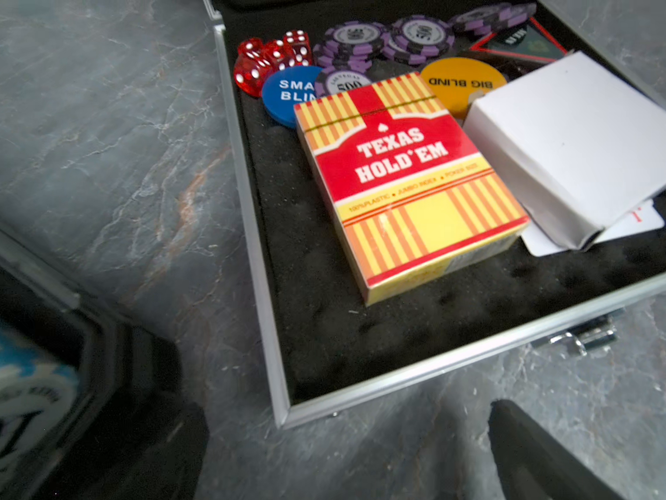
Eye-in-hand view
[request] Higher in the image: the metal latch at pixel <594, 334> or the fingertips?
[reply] The metal latch at pixel <594, 334> is higher in the image.
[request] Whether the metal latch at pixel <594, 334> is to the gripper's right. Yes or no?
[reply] Yes.
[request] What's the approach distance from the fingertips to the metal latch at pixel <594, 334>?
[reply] 30 mm along the approach axis.
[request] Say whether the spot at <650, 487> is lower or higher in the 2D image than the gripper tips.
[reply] The spot at <650, 487> is lower in the 2D image.
